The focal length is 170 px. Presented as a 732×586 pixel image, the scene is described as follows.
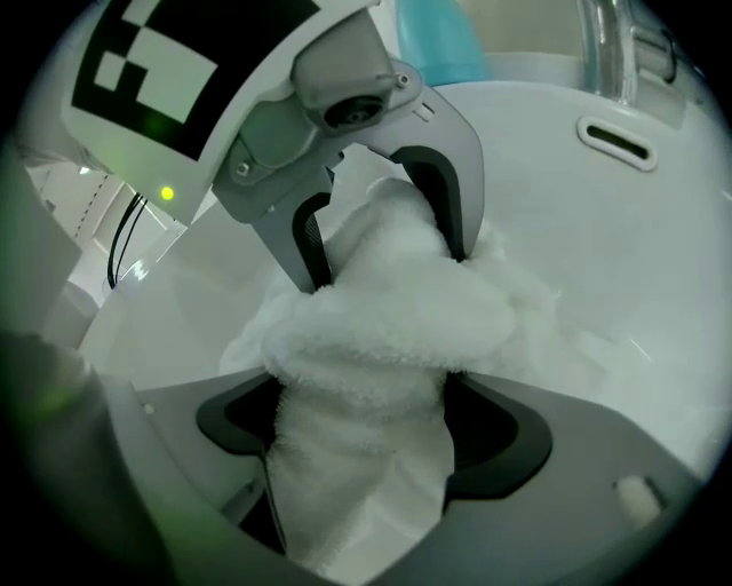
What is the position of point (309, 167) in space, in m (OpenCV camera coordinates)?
(-0.025, -0.049, 0.062)

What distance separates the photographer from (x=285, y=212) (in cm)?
7.6

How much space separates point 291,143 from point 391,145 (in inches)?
1.53

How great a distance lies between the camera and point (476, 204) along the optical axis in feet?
0.249

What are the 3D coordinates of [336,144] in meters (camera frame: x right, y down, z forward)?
(-0.013, -0.056, 0.057)

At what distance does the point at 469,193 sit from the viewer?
72 mm

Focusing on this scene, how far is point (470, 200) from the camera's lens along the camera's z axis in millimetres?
75

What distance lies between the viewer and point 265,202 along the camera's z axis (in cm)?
6.9

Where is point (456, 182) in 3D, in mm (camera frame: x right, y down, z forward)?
(41, -48, 68)

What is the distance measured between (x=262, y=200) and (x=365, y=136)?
0.175 feet

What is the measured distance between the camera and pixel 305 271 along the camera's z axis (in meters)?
0.100

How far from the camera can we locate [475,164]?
0.061 m

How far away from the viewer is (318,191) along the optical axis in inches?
2.85

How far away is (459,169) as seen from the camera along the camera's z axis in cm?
6.4
